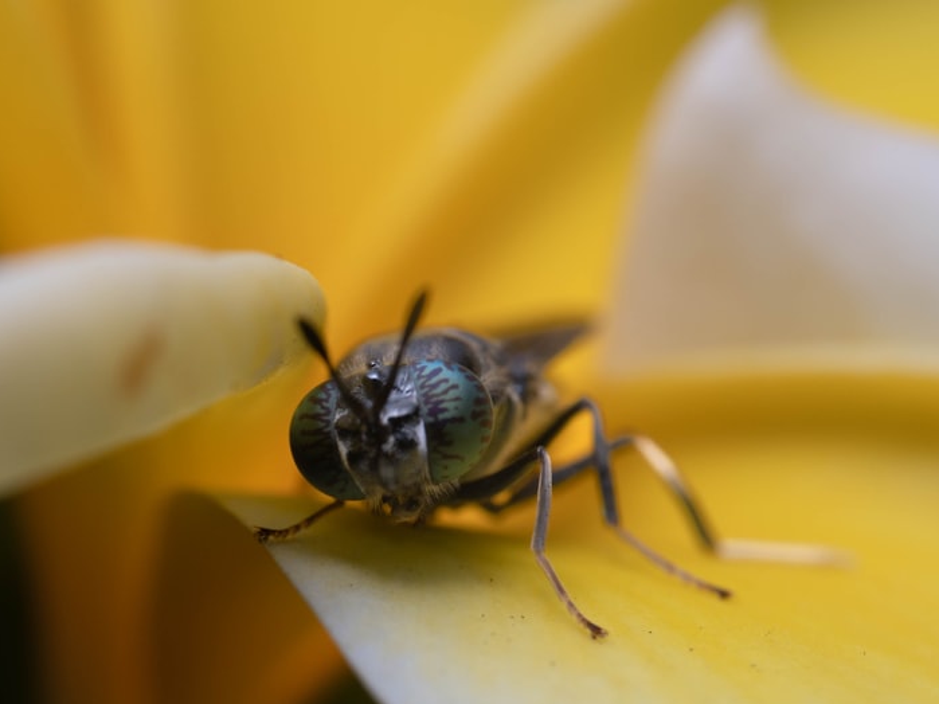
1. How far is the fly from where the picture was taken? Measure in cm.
4.3 centimetres
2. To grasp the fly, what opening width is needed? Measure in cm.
0.4 centimetres
